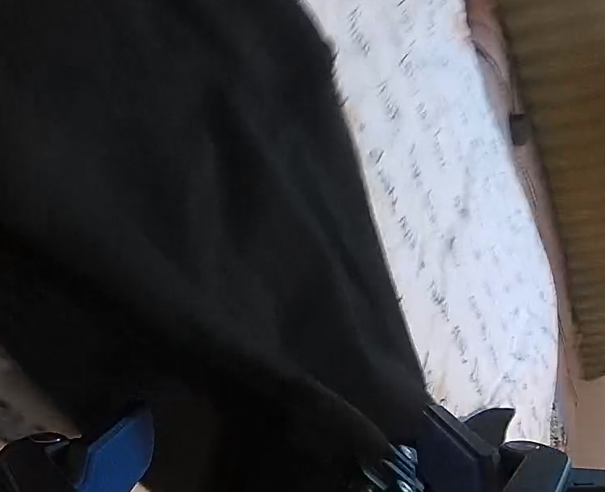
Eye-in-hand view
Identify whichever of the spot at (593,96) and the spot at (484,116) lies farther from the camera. the spot at (593,96)
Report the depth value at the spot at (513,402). 66.1 centimeters
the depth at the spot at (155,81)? 17.8 centimeters
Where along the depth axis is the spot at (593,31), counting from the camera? 137.4 centimeters
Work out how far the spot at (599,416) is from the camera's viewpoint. 239.4 centimeters
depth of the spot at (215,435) 19.1 centimeters
